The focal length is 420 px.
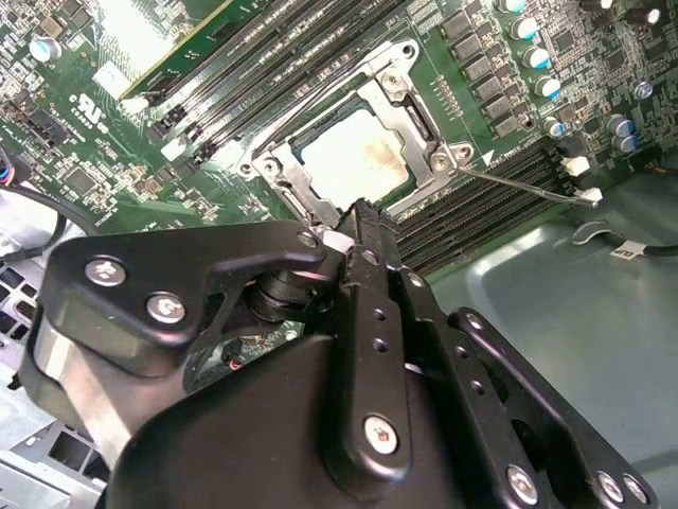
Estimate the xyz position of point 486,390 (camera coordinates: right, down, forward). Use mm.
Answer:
(30, 28, 84)

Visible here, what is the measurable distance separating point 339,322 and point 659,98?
0.203 m

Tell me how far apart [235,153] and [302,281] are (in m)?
0.119

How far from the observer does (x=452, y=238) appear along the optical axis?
233 millimetres

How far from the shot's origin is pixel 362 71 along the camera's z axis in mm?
186

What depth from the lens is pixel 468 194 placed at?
217 mm

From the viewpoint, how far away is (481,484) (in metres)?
0.064

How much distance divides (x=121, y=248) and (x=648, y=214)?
22.3 cm

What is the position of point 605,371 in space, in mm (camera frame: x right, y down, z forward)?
(104, 46, 160)

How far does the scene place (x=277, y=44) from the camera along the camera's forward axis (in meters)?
0.178

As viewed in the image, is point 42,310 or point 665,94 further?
point 665,94

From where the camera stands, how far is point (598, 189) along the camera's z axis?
0.660 feet

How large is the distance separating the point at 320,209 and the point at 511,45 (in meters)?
0.114

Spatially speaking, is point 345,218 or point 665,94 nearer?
point 345,218

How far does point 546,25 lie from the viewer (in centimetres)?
17.8

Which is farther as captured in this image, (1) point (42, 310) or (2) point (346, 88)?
(2) point (346, 88)

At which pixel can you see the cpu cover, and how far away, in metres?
(285, 169), 0.204 metres

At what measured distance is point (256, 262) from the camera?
9.6 centimetres
